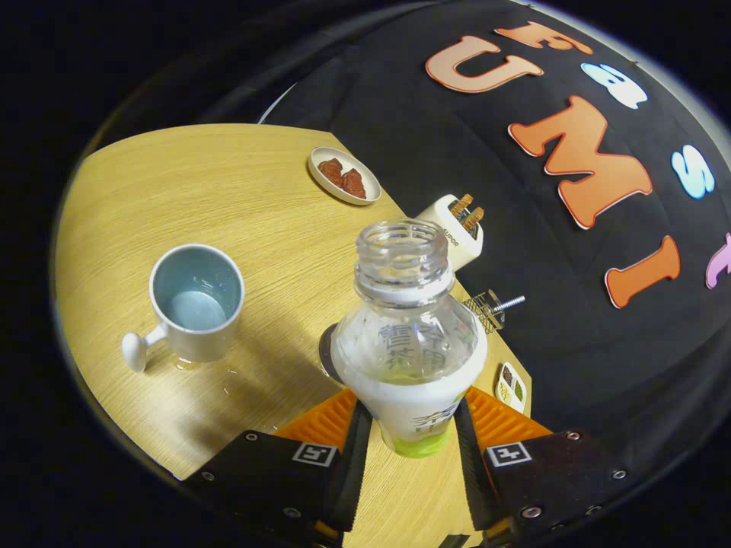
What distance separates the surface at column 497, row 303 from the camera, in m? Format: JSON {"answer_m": 0.496}
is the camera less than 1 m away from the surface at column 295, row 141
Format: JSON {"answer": true}
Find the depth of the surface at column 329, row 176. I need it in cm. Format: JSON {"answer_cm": 52.2}
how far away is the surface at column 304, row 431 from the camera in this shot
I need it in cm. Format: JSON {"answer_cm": 9.0}
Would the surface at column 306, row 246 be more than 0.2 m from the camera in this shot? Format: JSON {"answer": true}
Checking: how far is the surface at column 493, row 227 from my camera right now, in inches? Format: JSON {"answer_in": 22.5}
